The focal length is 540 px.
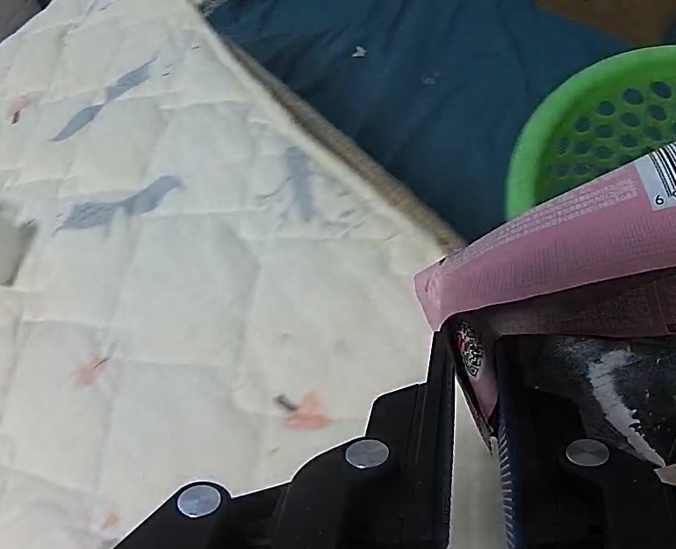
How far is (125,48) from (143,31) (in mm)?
19

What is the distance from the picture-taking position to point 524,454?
78mm

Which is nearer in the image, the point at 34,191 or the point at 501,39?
the point at 34,191

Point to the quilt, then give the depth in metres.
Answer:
(136, 319), 0.241 metres

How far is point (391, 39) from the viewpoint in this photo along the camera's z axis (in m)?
0.77

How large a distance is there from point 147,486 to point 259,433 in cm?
5.6

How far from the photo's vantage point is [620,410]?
0.10 meters

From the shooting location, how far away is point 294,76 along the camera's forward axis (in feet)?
2.56

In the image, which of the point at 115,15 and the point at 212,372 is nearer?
the point at 212,372

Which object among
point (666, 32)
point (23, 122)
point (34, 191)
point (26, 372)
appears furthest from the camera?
point (666, 32)

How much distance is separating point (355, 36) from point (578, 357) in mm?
791

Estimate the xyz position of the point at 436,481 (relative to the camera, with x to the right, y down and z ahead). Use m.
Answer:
(0.014, 0.032, 0.077)

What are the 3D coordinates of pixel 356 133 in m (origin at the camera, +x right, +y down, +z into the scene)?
(0.022, -0.182, 0.689)

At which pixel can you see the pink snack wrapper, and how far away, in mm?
(670, 249), 80 mm

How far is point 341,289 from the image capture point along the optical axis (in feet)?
0.72

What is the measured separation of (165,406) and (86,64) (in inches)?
11.56

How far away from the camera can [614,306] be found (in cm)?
9.2

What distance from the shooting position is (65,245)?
280 millimetres

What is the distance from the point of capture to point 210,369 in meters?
0.22
